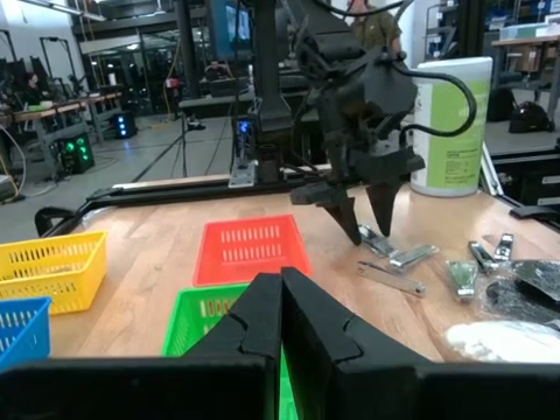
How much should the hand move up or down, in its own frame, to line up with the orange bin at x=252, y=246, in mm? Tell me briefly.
Go 151 millimetres down.

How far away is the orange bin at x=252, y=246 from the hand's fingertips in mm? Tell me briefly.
380 millimetres away.

